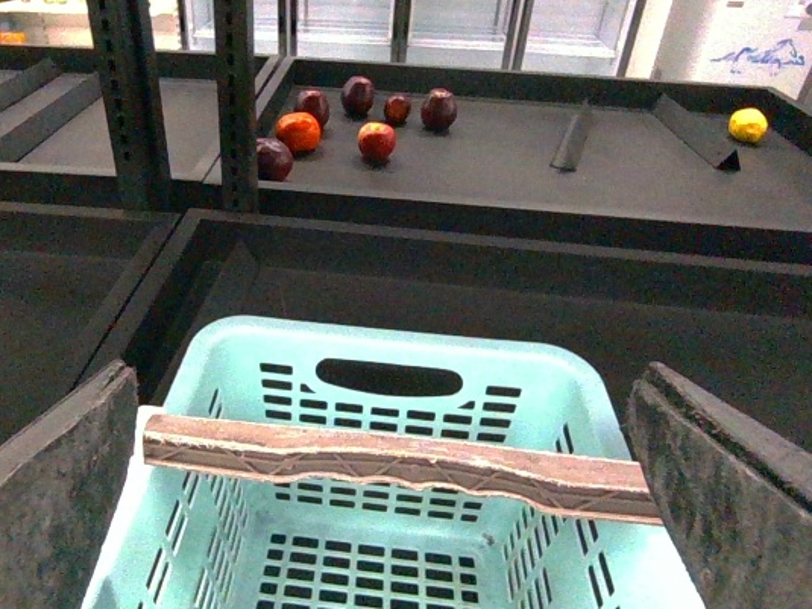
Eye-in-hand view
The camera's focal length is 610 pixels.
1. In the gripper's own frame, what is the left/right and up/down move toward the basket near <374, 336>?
right by 2.8 cm; down by 20.8 cm
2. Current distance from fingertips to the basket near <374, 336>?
34.9 cm
